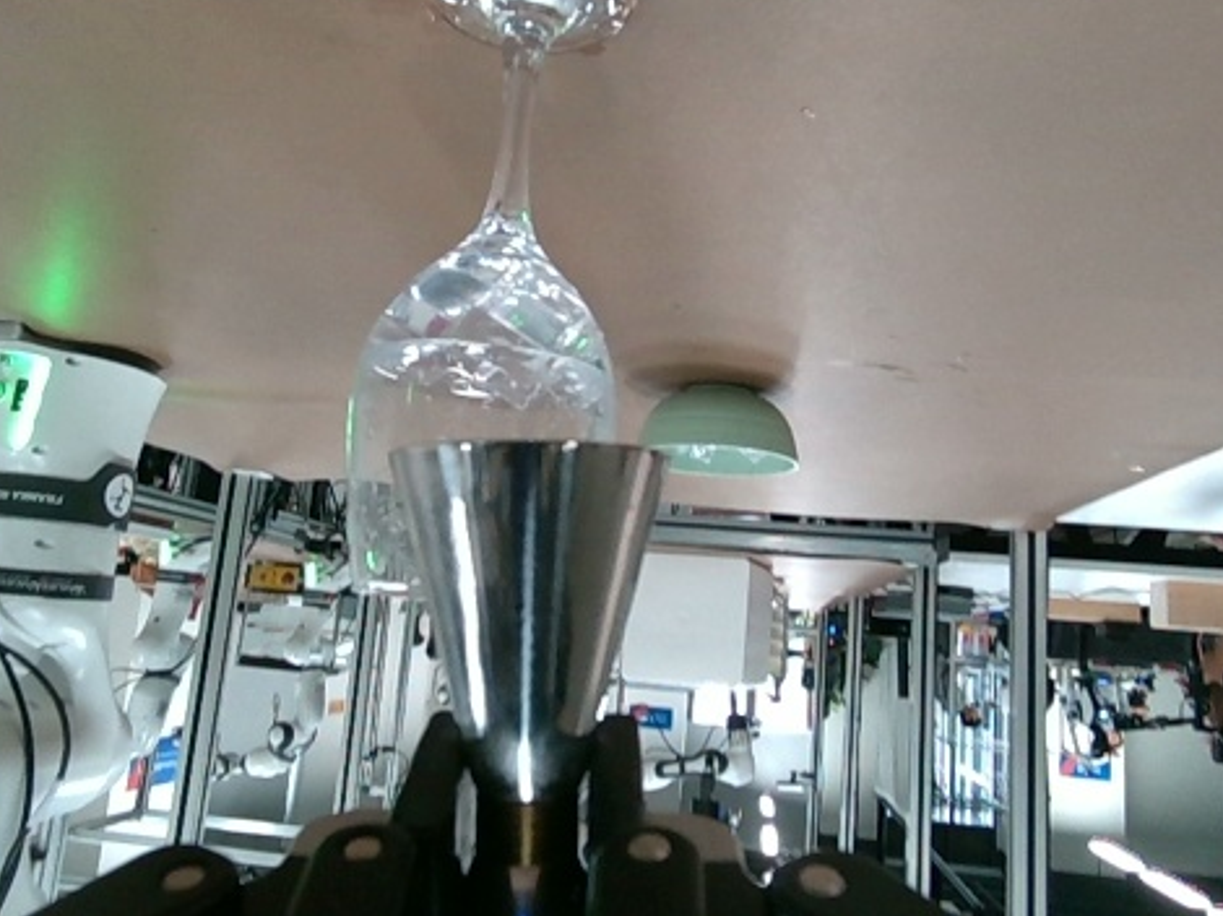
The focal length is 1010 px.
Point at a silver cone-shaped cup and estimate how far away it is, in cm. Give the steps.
Location: (529, 529)
Opposite edges: (526, 443), (526, 802)
Size in the image = 802 - 443 = 359 px
True size ≈ 4.8 cm
Distance = focal length * true size / size in the image = 1010 * 4.8 / 359 = 13.5 cm
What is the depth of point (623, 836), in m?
0.122
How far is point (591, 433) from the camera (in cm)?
30.2
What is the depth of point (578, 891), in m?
0.137
